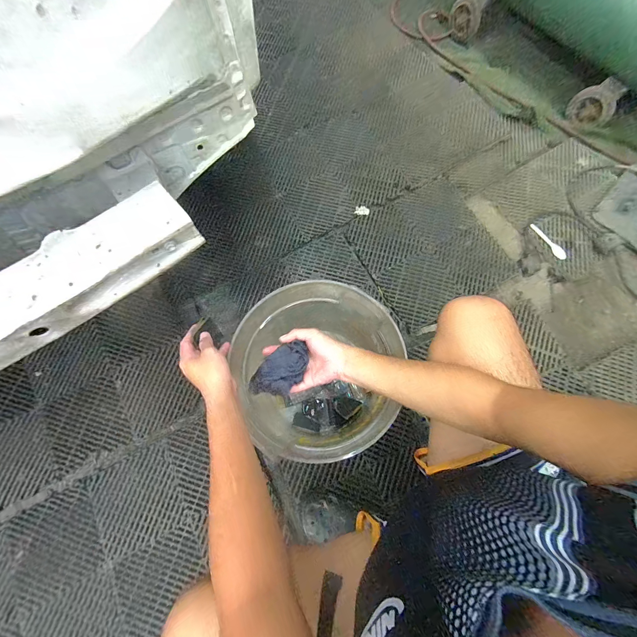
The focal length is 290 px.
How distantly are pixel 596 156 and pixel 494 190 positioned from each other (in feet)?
1.221

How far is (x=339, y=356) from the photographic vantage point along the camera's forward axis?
1.651 ft

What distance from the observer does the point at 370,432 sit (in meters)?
0.534

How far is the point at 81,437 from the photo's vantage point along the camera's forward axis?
75.1 centimetres

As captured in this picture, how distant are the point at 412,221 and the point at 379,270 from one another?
0.199 meters

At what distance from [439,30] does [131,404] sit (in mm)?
1710

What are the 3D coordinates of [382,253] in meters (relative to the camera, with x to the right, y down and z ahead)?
(0.199, -0.200, 0.902)

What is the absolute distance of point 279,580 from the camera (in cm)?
29.3

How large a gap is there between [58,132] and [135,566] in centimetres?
84.9

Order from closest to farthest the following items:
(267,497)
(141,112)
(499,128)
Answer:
1. (141,112)
2. (267,497)
3. (499,128)

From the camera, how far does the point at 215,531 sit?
1.048 ft

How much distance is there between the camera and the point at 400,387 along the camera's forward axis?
0.433 meters

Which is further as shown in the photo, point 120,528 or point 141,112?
point 120,528

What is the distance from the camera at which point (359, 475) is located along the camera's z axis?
0.708 meters

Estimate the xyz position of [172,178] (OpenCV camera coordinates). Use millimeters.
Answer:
(-247, -237, 495)

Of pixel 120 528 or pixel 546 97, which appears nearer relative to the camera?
pixel 120 528

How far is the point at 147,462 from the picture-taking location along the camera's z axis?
2.430 ft

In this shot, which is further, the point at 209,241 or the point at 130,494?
the point at 209,241

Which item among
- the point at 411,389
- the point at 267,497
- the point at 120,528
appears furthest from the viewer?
the point at 120,528

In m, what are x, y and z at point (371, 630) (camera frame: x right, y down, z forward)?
(0.045, 0.266, 0.249)

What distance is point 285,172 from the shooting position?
0.986 metres

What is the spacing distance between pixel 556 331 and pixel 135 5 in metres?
1.046

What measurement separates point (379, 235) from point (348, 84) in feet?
2.059
